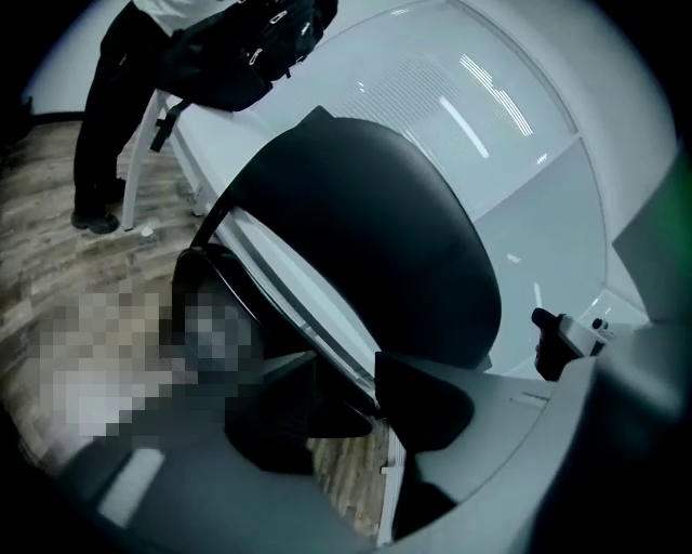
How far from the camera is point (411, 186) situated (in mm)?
146

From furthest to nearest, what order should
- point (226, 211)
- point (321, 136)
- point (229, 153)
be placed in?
point (229, 153), point (226, 211), point (321, 136)

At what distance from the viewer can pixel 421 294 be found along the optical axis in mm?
148

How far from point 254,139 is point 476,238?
0.571m

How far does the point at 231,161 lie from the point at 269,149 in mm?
139

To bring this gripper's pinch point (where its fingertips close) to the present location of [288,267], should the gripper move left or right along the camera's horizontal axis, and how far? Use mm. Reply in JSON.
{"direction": "left", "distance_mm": 84}

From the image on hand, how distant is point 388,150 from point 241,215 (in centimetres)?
20.0

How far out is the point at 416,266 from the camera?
0.150m

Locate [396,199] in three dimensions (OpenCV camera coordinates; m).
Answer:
(0.053, -0.078, 0.152)

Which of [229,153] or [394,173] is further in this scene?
[229,153]

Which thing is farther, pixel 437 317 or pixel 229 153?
pixel 229 153

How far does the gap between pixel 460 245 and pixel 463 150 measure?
0.763 metres

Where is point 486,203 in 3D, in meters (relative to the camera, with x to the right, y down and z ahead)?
(0.666, -0.337, 0.579)

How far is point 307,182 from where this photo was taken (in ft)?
0.521

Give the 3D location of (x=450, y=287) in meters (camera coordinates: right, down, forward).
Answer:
(0.107, 0.012, 0.145)

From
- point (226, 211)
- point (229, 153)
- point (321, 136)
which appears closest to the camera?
point (321, 136)

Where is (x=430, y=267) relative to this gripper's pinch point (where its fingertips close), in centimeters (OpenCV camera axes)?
(8.0, -6.2, 4.2)

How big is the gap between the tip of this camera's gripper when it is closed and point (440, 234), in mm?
143

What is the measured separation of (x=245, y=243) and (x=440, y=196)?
0.249m

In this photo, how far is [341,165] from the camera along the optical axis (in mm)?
149

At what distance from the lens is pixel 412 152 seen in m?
0.134

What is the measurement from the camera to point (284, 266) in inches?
8.37

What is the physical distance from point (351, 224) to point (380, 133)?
102 millimetres

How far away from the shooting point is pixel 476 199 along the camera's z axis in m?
0.584

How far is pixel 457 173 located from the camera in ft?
1.853

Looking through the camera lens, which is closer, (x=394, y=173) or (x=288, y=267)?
(x=394, y=173)
